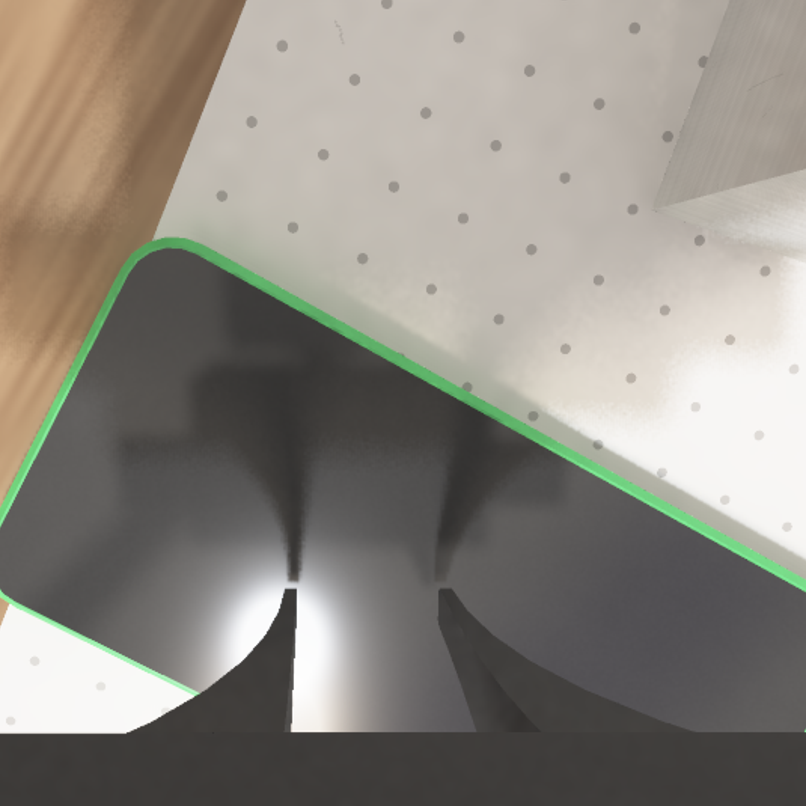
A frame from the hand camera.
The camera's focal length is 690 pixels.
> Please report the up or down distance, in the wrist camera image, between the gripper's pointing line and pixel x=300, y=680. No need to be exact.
down: 2 cm
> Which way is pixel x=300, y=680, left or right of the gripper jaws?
left
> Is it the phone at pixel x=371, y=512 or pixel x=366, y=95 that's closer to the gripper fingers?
the phone at pixel x=371, y=512
